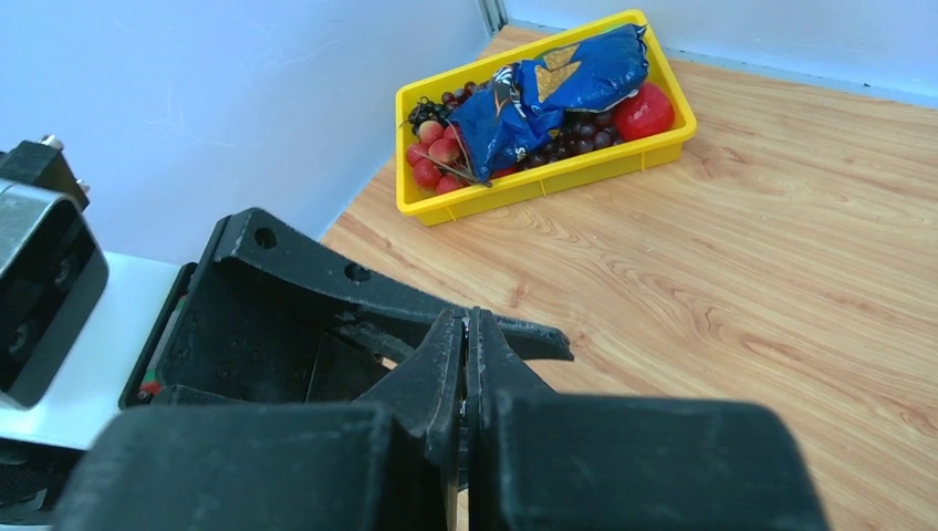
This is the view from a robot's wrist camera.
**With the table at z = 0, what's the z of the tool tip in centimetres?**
about 37.7 centimeters

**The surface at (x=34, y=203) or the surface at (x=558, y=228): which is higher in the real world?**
the surface at (x=34, y=203)

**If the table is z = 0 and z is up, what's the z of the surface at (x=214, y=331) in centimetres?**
about 40.3 centimeters

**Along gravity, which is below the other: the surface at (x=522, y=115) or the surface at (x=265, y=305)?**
the surface at (x=522, y=115)

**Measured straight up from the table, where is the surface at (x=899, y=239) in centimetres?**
about 0.0 centimeters

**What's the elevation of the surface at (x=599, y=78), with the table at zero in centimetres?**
about 13.5 centimeters

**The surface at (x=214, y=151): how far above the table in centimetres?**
about 18.1 centimeters

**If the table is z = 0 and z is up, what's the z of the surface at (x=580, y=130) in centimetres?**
about 7.4 centimeters

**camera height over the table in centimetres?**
about 50.6 centimeters

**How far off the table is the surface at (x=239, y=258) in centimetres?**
about 41.1 centimeters

